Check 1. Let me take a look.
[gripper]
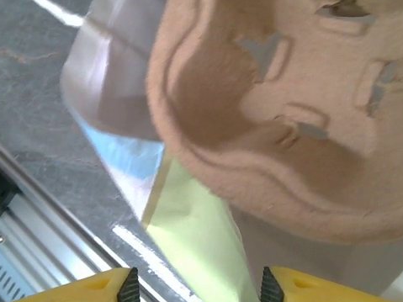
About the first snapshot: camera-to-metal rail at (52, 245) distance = 16.3 inches
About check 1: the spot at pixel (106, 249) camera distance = 15.3 inches
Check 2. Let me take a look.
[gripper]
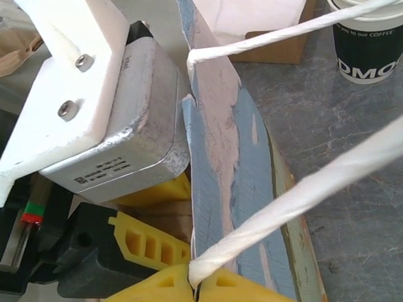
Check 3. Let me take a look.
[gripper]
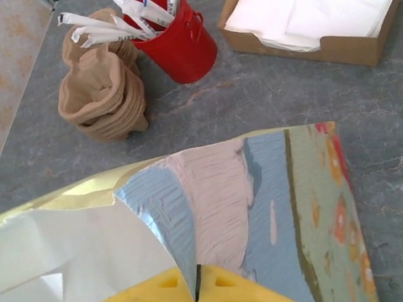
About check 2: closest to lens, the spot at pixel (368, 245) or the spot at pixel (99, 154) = the spot at pixel (99, 154)
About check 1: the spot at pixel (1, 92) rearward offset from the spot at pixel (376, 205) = 16.6 inches
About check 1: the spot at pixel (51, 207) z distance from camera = 16.9 inches
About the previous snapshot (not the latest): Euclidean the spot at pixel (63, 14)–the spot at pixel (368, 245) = 12.4 inches
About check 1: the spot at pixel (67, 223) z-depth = 16.3 inches
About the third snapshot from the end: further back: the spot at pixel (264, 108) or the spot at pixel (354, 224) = the spot at pixel (264, 108)
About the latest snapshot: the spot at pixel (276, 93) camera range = 17.7 inches
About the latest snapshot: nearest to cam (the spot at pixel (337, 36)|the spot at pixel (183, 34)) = the spot at pixel (337, 36)
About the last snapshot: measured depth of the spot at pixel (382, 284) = 13.0 inches
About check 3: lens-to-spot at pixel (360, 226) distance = 13.3 inches
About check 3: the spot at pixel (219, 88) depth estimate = 19.6 inches
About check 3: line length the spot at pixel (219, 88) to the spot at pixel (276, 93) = 3.6 inches
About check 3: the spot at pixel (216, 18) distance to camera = 21.3 inches
